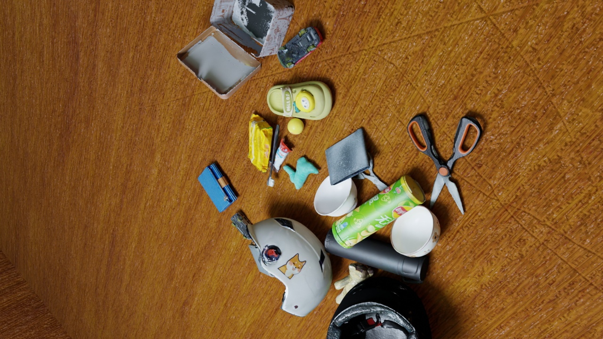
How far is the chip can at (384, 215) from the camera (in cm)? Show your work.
Edges: (334, 238), (420, 185)
True size across the line of sight: about 22.4 cm
Size in the image = sqrt((420 - 334)^2 + (238 - 185)^2) = 101 px
Focal length: about 430 px
Distance = focal length * true size / size in the image = 430 * 22.4 / 101 = 95.4 cm
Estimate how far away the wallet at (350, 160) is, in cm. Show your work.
Edges: (361, 128), (331, 184)
True size across the line of sight: about 14.8 cm
Size in the image = sqrt((361 - 331)^2 + (184 - 128)^2) = 64 px
Distance = focal length * true size / size in the image = 430 * 14.8 / 64 = 99.4 cm
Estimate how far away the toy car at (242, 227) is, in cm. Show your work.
Edges: (232, 216), (251, 239)
True size across the line of sight: about 9.0 cm
Size in the image = sqrt((251 - 232)^2 + (239 - 216)^2) = 30 px
Distance = focal length * true size / size in the image = 430 * 9.0 / 30 = 129.0 cm
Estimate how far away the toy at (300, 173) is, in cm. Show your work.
Edges: (290, 180), (313, 164)
True size across the line of sight: about 7.2 cm
Size in the image = sqrt((313 - 290)^2 + (180 - 164)^2) = 28 px
Distance = focal length * true size / size in the image = 430 * 7.2 / 28 = 110.6 cm
